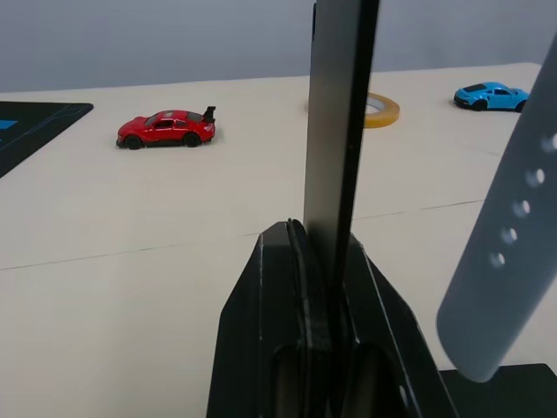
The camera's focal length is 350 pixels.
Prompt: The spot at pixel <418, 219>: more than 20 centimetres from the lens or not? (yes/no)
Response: Yes

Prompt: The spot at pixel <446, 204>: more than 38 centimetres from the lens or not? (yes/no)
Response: No

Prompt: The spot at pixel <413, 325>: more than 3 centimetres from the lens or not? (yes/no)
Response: Yes

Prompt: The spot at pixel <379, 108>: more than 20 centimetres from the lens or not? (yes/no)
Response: Yes

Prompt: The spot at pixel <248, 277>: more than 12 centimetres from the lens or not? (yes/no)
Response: No

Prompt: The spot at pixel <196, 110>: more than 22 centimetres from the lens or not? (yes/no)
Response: Yes

